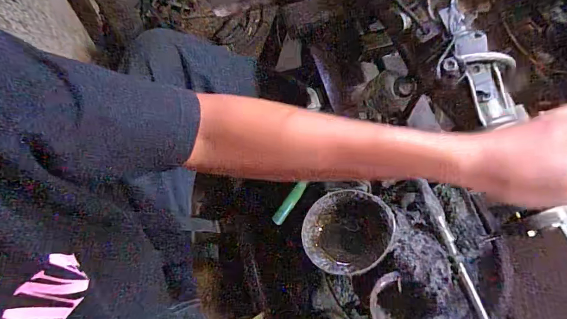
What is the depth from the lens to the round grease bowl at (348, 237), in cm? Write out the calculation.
Opposite edges: (301, 232), (395, 232)
Physical size across the line of sight ~ 13.6 cm
Apparent size = 395 - 301 = 94 px
Focal length ~ 350 px
Distance = focal length * physical size / apparent size = 350 * 13.6 / 94 = 50.6 cm
